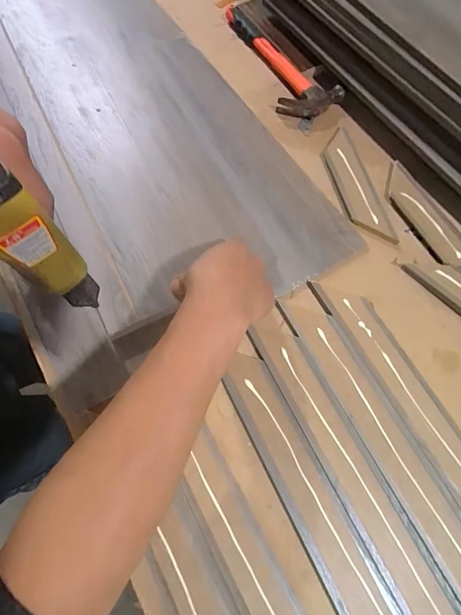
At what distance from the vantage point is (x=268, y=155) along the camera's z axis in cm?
43.5

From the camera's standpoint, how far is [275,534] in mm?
276

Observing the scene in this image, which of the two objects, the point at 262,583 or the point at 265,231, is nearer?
the point at 262,583

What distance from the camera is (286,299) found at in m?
0.359

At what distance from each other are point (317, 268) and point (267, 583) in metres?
0.303

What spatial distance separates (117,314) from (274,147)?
314 millimetres

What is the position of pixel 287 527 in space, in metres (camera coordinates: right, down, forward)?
(0.050, 0.194, 0.281)

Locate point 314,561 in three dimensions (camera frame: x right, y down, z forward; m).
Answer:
(0.071, 0.213, 0.267)

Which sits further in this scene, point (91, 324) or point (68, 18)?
point (68, 18)

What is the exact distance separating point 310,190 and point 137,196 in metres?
0.221

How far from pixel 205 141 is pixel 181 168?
0.212 feet

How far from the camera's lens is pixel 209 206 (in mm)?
382

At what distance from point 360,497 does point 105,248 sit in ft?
1.137

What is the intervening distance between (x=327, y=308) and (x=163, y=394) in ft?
0.735

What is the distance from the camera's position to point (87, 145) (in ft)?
1.308

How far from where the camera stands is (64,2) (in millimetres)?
494

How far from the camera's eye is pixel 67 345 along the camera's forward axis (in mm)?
328

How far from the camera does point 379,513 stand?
278 mm

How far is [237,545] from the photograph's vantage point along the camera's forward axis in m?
0.266

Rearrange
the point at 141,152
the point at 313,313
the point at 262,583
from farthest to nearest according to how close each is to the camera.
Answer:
the point at 141,152 → the point at 313,313 → the point at 262,583

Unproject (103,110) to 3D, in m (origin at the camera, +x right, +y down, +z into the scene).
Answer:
(-0.168, -0.260, 0.421)

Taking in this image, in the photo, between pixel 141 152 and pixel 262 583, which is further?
pixel 141 152

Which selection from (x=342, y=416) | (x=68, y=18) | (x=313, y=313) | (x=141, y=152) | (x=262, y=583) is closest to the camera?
(x=262, y=583)
